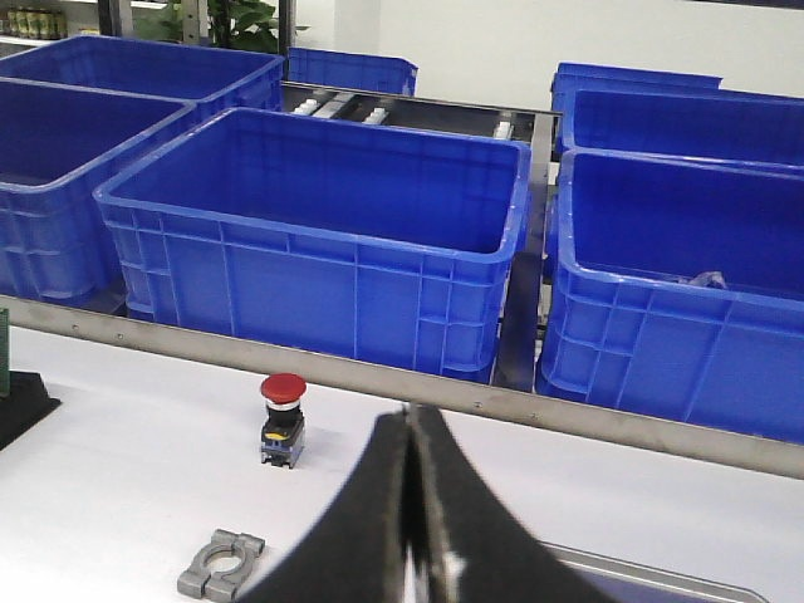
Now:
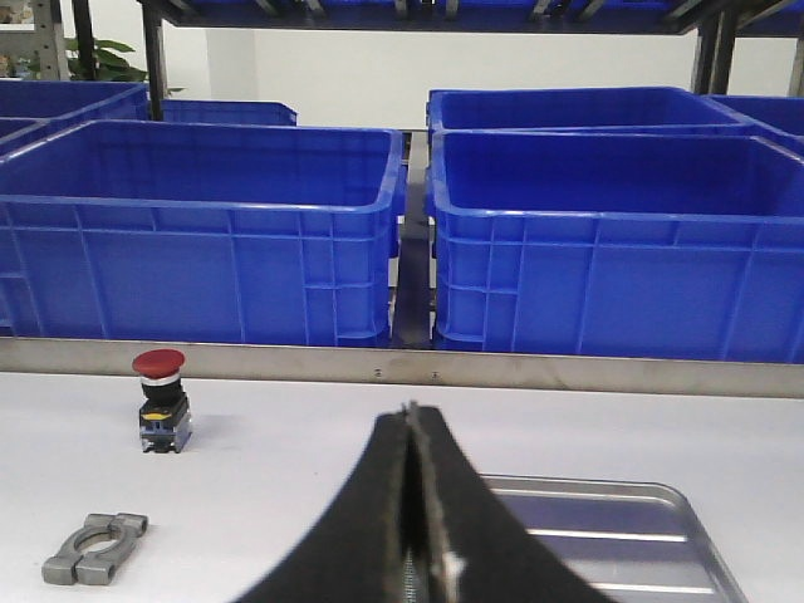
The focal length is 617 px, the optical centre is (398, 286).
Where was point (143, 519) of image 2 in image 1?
[261, 542]
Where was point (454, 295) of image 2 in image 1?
[564, 346]
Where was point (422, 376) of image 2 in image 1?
[521, 415]
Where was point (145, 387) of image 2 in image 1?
[269, 409]
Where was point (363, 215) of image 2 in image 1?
[485, 264]
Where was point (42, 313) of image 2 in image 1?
[180, 305]
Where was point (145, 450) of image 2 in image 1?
[263, 461]
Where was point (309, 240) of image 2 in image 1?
[429, 279]
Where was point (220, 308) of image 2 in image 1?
[337, 324]
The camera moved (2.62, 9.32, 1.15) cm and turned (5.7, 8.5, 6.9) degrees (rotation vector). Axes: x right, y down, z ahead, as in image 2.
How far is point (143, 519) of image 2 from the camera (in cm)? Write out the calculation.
In image 1: (261, 542)
Lens distortion: small
Without the rotation = (261, 542) rotated by (-5.7, -8.5, -6.9) degrees = (191, 653)
Parallax in y = 653 − 519 = 134 px
Pixels from centre = 653 − 286 = 367 px
Depth = (focal length × move down − pixels from centre × move ahead) / parallax = (617 × 9.32 − 367 × 1.15) / 134 = (5750.44 − 422.05) / 134 = 5328.39 / 134 = 39.8 cm
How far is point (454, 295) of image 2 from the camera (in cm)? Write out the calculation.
In image 1: (564, 346)
Lens distortion: small
Without the rotation = (564, 346) rotated by (-5.7, -8.5, -6.9) degrees = (480, 391)
Parallax in y = 391 − 295 = 96 px
Pixels from centre = 391 − 286 = 105 px
Depth = (focal length × move down − pixels from centre × move ahead) / parallax = (617 × 9.32 − 105 × 1.15) / 96 = (5750.44 − 120.75) / 96 = 5629.69 / 96 = 58.6 cm
